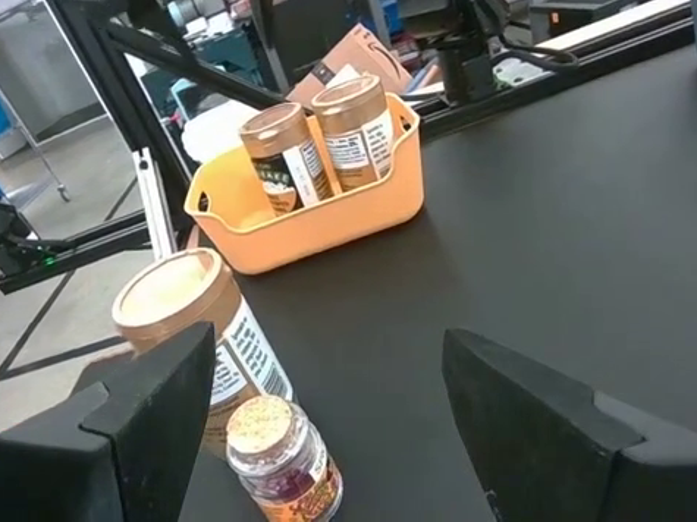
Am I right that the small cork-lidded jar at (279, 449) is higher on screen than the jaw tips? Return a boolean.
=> False.
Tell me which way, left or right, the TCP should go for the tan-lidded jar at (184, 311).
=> I'm going with left.
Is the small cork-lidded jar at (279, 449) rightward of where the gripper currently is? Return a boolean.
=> false
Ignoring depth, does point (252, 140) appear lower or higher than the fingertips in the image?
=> In the image, point (252, 140) appears higher than the fingertips.
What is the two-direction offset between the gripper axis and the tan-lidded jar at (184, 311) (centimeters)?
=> Shift 5.6 cm left and 3.9 cm down.
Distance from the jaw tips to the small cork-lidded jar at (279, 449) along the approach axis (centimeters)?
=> Estimated 6.0 cm.
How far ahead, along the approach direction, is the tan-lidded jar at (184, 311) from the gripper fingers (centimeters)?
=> Around 9.1 cm to go.
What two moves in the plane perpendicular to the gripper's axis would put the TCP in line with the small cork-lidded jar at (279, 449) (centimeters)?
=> You'd move 1.4 cm left and 8.7 cm down.
